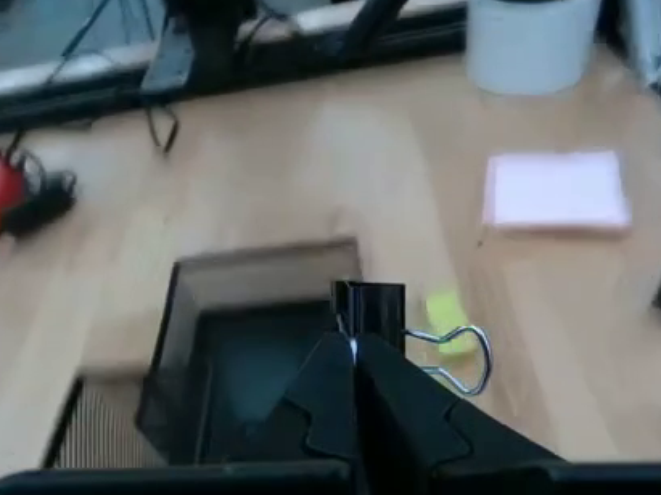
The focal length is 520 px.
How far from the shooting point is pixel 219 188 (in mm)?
412

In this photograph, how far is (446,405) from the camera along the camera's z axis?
0.073 meters

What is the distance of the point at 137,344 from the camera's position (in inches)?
12.27

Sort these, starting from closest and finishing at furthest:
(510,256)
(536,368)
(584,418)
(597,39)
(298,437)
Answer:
1. (298,437)
2. (584,418)
3. (536,368)
4. (510,256)
5. (597,39)

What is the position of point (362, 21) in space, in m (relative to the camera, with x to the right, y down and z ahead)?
(0.029, -0.211, 0.493)

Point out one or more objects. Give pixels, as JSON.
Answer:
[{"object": "small black binder clip", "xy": [370, 307]}]

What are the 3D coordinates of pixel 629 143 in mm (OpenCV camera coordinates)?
(209, -72, 376)

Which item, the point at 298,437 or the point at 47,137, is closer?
the point at 298,437

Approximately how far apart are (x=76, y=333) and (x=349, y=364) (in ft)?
0.957

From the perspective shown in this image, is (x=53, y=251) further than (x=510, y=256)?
Yes

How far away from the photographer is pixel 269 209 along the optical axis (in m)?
0.384

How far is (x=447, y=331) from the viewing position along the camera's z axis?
283mm

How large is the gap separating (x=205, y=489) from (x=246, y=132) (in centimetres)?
45.1

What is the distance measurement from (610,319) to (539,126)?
0.183m

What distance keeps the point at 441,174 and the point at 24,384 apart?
1.011 ft

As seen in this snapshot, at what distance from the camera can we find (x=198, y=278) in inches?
11.89

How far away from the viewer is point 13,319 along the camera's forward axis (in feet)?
1.122

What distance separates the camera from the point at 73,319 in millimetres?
334
